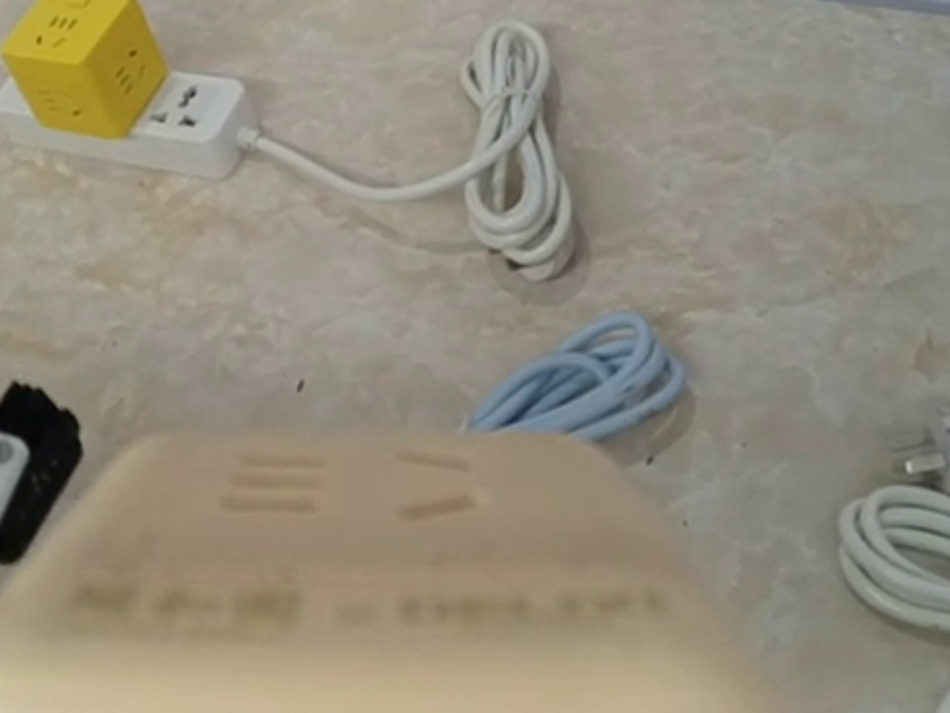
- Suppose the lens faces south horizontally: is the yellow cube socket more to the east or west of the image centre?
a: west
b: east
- b
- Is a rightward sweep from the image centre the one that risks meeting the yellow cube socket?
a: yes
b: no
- b
